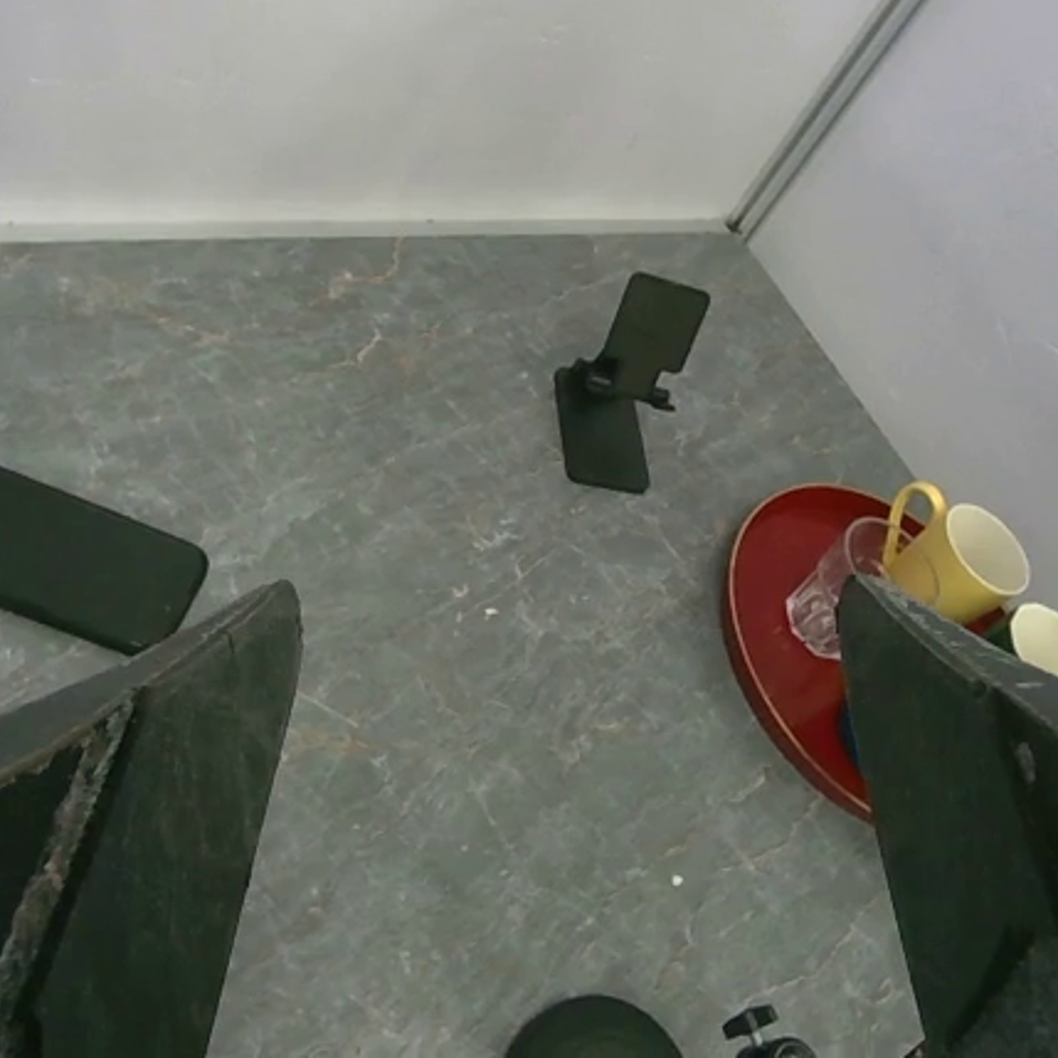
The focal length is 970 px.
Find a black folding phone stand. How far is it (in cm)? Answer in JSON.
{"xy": [659, 316], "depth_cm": 71.8}
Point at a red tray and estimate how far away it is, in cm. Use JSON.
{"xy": [792, 686], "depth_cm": 71.4}
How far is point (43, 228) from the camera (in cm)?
66.8
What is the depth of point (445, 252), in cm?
83.5
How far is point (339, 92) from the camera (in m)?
0.72
